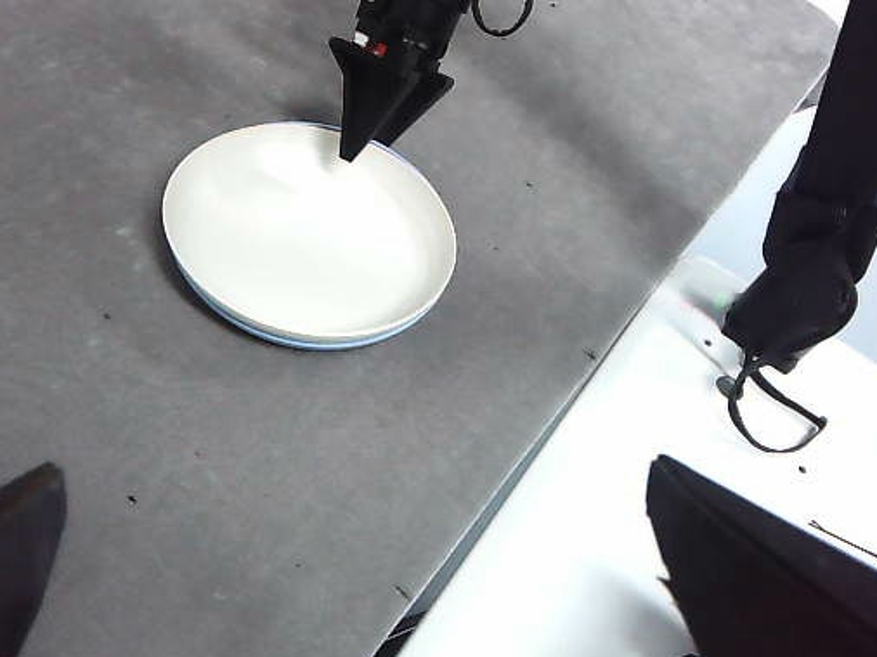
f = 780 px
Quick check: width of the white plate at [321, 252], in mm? The white plate at [321, 252]: about 201 mm.
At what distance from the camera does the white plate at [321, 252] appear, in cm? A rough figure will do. The depth is 55 cm.
